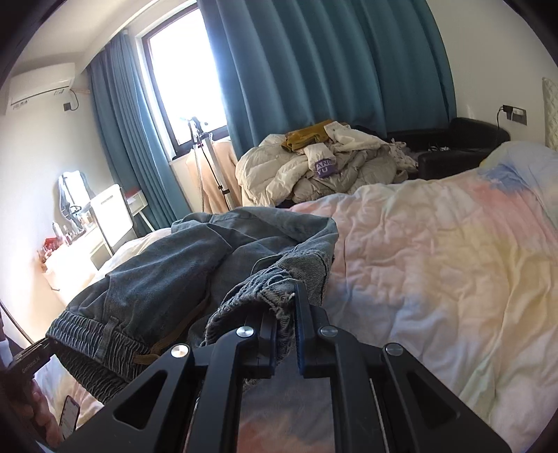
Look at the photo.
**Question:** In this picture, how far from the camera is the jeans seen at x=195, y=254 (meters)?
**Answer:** 0.204 m.

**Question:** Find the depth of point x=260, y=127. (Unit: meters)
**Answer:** 1.329 m.

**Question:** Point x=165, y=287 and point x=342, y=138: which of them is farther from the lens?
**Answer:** Point x=342, y=138.

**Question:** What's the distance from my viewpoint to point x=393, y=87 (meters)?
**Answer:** 1.031 m.

